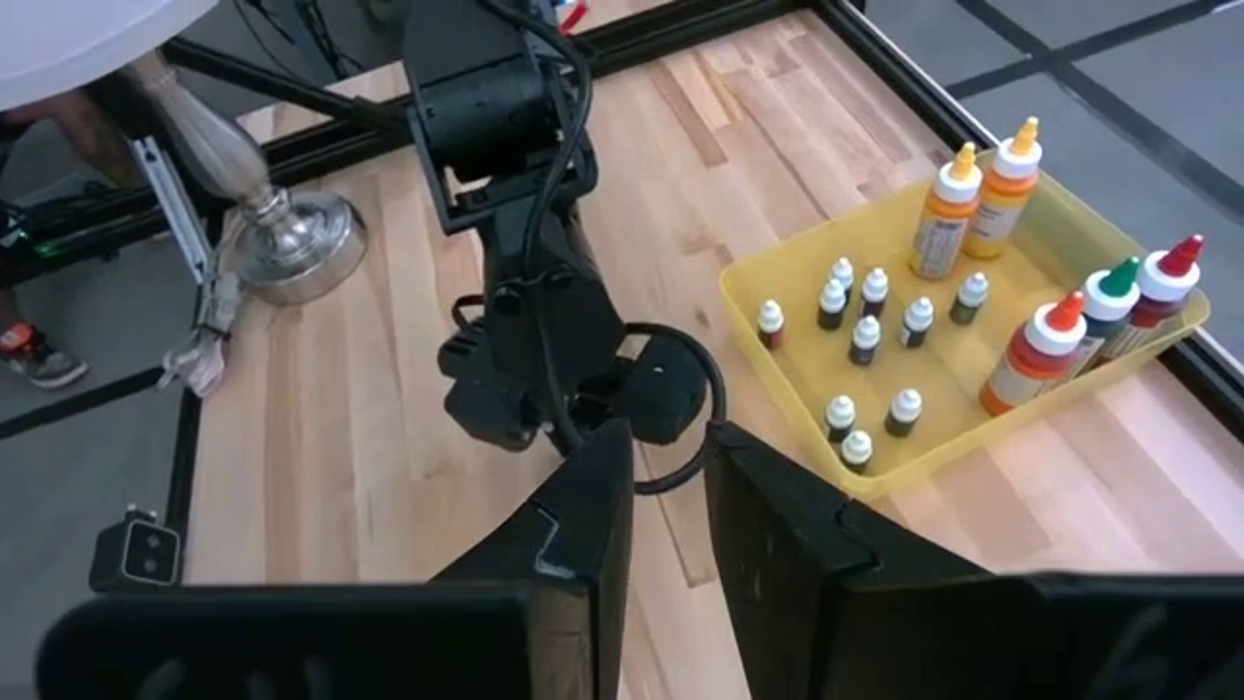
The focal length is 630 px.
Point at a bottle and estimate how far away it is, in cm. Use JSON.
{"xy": [957, 185], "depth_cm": 43.2}
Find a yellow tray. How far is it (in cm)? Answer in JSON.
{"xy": [1070, 244], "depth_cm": 46.5}
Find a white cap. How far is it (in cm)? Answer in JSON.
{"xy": [770, 321], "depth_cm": 47.0}
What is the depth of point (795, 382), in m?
0.476
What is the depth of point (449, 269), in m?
0.609
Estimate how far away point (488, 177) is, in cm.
33.0
